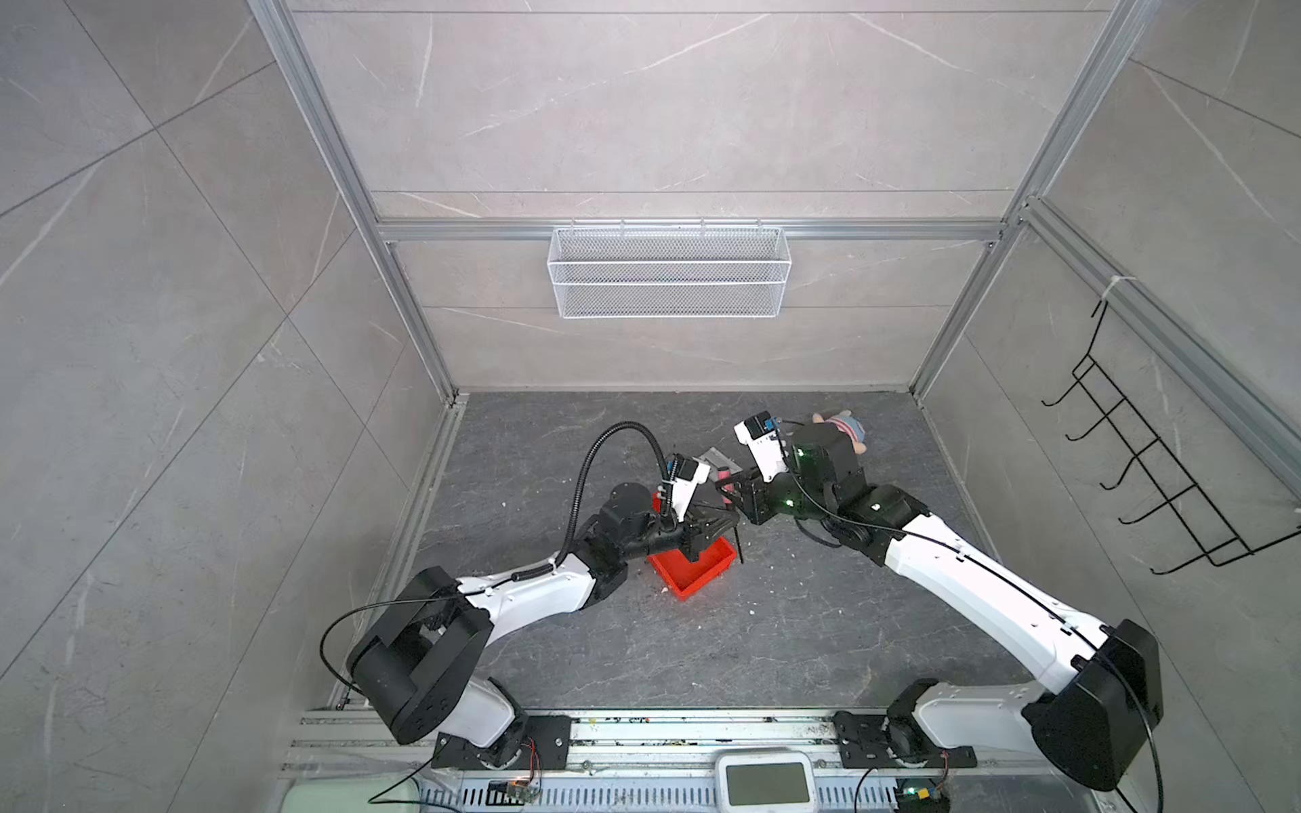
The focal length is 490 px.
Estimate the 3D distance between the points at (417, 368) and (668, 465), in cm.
76.1
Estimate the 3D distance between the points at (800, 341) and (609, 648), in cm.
78.7
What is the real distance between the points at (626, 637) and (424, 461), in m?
0.655
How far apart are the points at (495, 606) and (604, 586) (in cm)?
18.1
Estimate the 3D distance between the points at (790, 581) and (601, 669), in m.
0.374
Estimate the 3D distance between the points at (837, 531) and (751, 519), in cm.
13.3
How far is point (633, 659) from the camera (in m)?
0.832
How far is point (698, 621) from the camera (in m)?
0.874
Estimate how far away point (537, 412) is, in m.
1.190
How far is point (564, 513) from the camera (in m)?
1.012
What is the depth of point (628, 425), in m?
0.643
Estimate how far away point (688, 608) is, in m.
0.887
